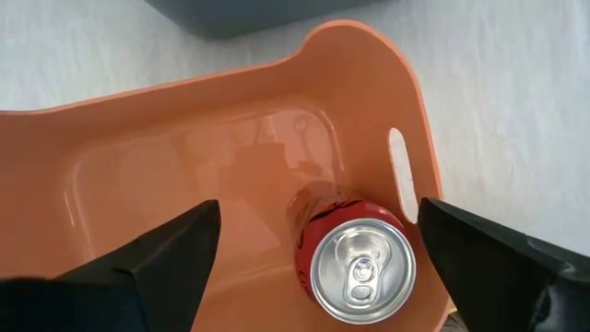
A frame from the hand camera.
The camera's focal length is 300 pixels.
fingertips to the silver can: 6 centimeters
